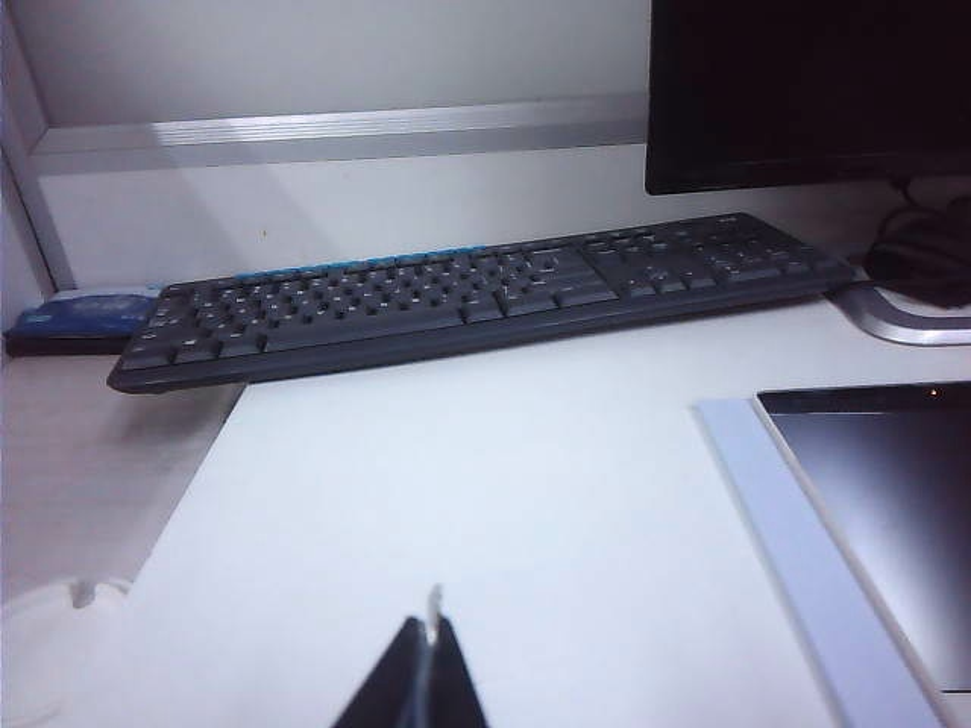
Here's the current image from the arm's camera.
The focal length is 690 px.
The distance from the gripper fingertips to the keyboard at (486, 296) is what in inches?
12.7

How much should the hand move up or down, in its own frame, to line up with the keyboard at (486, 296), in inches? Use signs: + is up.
-3.2

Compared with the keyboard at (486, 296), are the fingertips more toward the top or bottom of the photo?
bottom

